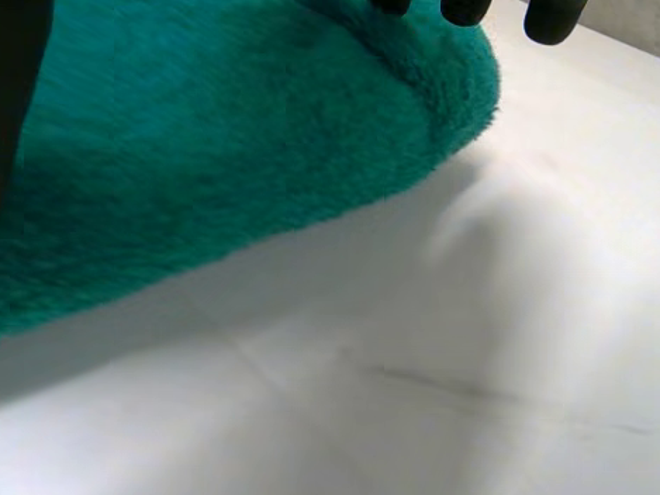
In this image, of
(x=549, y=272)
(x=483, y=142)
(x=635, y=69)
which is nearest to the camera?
(x=549, y=272)

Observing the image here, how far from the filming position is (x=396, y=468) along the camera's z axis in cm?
13.7

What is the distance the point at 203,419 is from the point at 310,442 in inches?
1.03

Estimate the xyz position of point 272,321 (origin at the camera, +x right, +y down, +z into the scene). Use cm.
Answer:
(-1.7, 2.1, 15.8)

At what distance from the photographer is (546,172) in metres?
0.271

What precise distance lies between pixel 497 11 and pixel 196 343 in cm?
52.4

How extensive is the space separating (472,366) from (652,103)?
33.8 cm

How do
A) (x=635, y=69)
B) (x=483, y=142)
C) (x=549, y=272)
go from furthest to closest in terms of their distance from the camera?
(x=635, y=69)
(x=483, y=142)
(x=549, y=272)

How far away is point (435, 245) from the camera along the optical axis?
204 millimetres

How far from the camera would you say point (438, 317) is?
0.583 feet

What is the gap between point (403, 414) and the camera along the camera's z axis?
0.149 m

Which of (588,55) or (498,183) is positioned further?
(588,55)

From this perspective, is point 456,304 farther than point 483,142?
No

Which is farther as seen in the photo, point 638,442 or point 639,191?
point 639,191

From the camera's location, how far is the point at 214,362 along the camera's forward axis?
0.143 metres

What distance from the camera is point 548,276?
0.209 metres

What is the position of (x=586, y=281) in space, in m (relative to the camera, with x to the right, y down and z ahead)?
(0.094, 0.012, 0.212)

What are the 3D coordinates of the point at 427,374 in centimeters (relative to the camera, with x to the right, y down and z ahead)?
(2.7, 3.5, 16.0)

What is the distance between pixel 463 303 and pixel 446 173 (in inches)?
3.05

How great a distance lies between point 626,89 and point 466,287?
1.045 ft

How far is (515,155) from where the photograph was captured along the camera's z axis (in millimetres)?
276

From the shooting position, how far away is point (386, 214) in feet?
0.689
